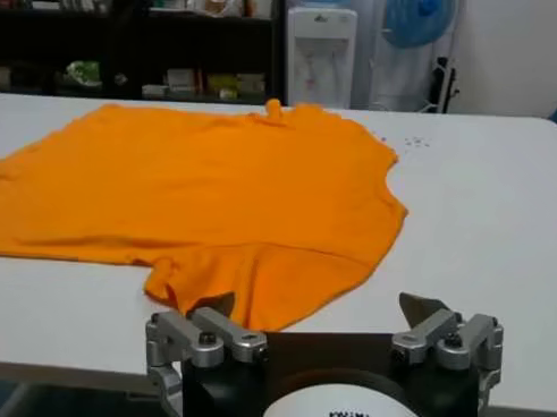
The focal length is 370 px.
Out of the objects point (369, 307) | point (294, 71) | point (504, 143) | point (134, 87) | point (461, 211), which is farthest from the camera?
point (294, 71)

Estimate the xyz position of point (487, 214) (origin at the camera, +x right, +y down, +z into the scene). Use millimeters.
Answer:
(241, 7, 413)

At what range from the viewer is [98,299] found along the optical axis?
316mm

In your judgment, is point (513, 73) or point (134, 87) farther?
point (513, 73)

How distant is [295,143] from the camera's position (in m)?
0.583

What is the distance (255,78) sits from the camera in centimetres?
198.0

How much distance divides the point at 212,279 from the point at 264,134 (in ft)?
1.120

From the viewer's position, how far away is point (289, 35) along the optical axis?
160.6 centimetres

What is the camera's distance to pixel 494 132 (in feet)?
2.061

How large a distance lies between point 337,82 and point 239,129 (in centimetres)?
122.7

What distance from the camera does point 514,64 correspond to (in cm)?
190.7

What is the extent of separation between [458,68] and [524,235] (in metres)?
1.904

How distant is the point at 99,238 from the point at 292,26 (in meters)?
1.477

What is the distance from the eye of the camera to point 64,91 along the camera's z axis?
1.891m

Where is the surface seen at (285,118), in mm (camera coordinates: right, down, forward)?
(13, -162, 669)

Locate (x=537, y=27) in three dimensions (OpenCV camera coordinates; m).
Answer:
(1.321, -0.924, 1.806)

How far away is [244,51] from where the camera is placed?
1.966m

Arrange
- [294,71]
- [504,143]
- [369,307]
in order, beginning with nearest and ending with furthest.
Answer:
[369,307] → [504,143] → [294,71]

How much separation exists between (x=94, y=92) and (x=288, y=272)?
6.389ft

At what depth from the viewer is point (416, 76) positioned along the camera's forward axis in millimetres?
1985

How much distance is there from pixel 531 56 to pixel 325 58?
1.158 metres

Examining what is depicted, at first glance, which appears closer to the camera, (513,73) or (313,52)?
(313,52)

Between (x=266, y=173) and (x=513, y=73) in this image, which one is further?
(x=513, y=73)
